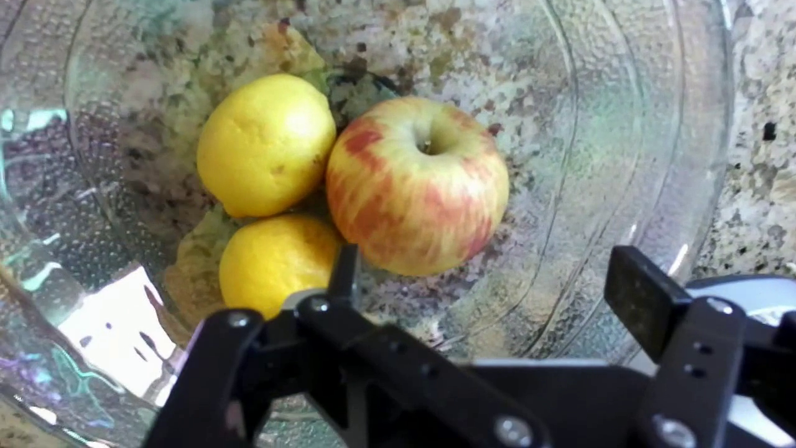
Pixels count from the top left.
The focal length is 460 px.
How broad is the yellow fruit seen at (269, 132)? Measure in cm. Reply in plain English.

To fit around the yellow fruit seen at (269, 132), the fingers should spread 6.7 cm.

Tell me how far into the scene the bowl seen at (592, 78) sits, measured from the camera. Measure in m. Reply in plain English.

The camera is separated from the bowl seen at (592, 78) by 0.204 m.

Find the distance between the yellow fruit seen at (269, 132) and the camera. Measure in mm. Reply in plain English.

The depth of the yellow fruit seen at (269, 132) is 190 mm.

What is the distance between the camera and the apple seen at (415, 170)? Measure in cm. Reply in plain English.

The range from the camera to the apple seen at (415, 170) is 17.8 cm.

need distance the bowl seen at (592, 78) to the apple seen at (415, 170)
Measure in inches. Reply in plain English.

The actual distance between the bowl seen at (592, 78) and the apple seen at (415, 170) is close to 3.7 in.

